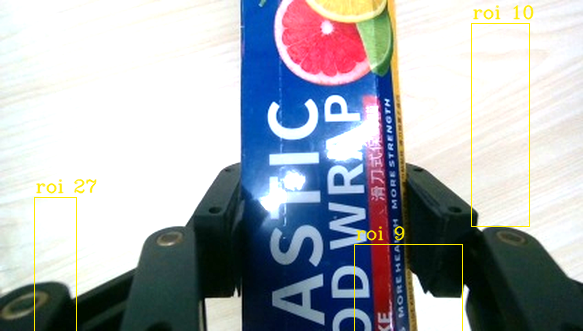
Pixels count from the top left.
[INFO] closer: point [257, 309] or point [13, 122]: point [257, 309]
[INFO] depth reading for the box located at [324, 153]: 0.072 metres
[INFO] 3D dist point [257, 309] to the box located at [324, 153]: 0.039 metres
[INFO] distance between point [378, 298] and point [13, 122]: 0.227 metres
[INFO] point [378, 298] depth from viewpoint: 0.067 metres
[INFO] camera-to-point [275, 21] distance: 0.078 metres
